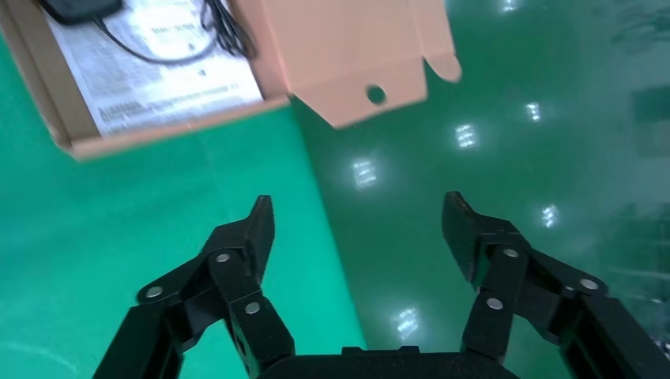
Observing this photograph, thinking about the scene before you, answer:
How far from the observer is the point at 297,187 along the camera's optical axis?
37.7cm

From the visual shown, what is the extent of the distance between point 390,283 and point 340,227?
0.109m

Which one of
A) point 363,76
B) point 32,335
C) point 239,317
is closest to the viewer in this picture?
point 239,317

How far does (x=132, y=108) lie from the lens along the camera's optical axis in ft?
0.952

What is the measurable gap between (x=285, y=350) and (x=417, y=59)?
0.382 metres

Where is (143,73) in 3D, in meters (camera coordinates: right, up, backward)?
(-0.167, 0.104, -0.295)

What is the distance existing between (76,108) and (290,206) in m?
0.203

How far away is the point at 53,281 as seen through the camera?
263mm

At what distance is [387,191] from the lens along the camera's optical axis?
17.43 inches

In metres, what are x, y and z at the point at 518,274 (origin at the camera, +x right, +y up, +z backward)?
(0.051, -0.023, -0.097)

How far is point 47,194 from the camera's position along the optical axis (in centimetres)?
26.2

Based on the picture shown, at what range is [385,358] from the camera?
0.071 metres

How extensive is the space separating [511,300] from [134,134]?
0.858ft

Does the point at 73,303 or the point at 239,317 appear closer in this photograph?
the point at 239,317

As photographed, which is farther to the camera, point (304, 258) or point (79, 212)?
point (304, 258)

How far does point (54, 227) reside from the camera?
264mm

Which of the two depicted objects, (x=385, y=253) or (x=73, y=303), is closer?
(x=73, y=303)

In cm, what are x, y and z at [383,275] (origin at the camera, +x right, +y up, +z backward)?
(5.9, -10.4, -43.9)

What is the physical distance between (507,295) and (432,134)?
0.414m

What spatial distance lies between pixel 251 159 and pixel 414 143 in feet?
0.737

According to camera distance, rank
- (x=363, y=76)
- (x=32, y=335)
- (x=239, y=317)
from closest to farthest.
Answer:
(x=239, y=317), (x=32, y=335), (x=363, y=76)

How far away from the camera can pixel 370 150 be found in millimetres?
428

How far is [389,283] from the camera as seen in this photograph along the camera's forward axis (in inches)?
17.46
